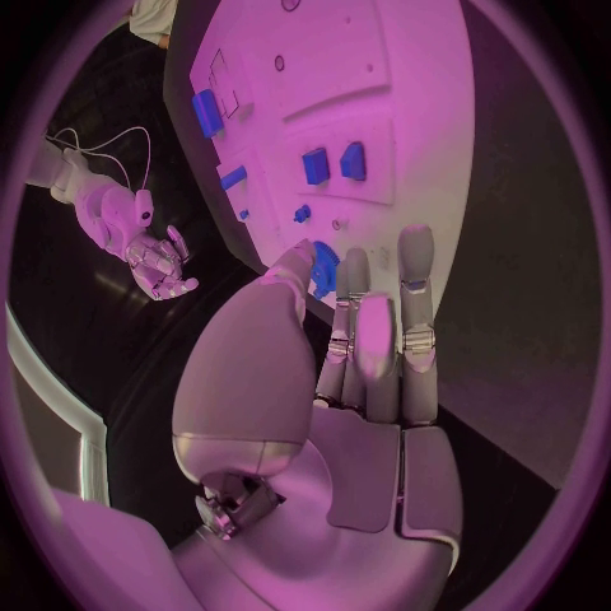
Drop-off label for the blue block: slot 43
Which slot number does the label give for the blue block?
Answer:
The label gives slot 43.
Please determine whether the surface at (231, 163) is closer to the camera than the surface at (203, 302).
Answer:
yep
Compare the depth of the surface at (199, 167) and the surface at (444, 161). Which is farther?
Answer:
the surface at (199, 167)
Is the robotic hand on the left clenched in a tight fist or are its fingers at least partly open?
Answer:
Its fingers are at least partly open.
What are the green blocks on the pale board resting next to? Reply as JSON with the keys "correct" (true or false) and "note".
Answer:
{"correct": false, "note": "The blocks on the pale board are blue, not green."}
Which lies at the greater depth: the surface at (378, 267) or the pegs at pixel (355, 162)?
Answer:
the surface at (378, 267)
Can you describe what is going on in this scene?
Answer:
A robotic hand reaches over a pale board or table that holds several blue pieces, and the view has a strong pink-purple tint. A second robotic hand is off to the left over a dark floor. Part of a person in light clothing shows at the top left.
